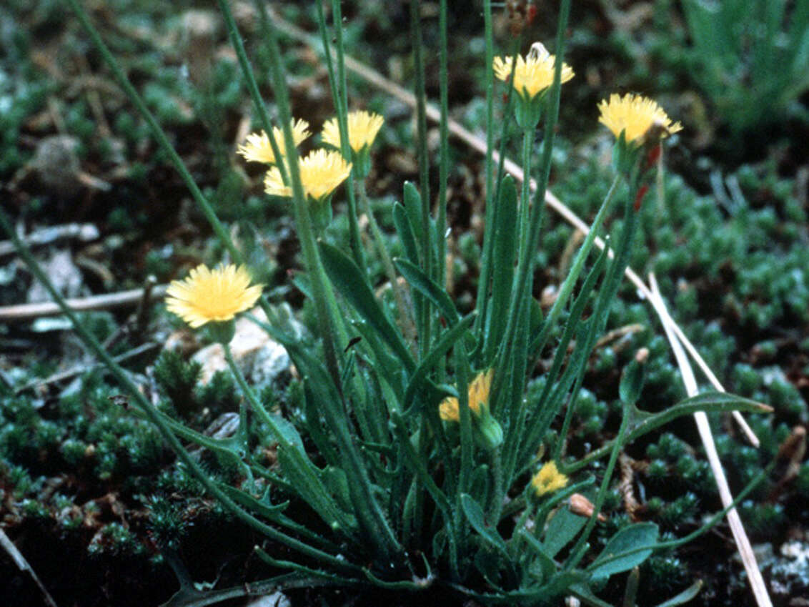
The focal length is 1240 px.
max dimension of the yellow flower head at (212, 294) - 1.3 cm.
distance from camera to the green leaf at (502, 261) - 18.6 cm.
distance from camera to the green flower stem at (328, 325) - 16.7 cm.
